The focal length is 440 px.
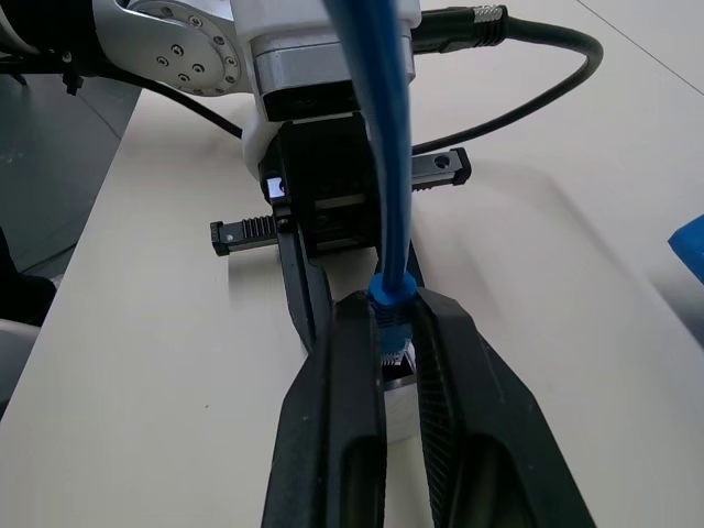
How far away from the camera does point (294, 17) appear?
0.366 ft

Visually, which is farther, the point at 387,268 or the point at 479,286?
the point at 479,286

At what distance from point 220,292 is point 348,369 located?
0.141m

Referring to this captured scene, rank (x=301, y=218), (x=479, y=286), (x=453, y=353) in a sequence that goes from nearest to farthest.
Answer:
(x=453, y=353)
(x=301, y=218)
(x=479, y=286)

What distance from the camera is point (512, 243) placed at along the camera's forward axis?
0.715 feet

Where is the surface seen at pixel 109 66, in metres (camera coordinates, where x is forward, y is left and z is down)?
(0.238, 0.129, -0.109)

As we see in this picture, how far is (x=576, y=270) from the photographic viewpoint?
0.688 ft

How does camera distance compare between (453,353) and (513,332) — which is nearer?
(453,353)

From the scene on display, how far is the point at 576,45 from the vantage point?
0.546 feet

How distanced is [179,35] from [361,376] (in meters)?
0.215

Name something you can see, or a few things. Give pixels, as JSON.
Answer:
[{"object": "blue cable", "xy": [386, 164]}]

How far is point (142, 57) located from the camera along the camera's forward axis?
0.746 feet

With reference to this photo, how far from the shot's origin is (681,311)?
0.638 ft

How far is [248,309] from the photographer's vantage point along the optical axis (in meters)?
0.190

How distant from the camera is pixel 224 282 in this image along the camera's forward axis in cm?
20.1

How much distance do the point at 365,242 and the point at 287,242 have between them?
32mm

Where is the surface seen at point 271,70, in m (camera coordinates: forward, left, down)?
(0.116, 0.020, -0.052)

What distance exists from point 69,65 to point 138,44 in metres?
0.046
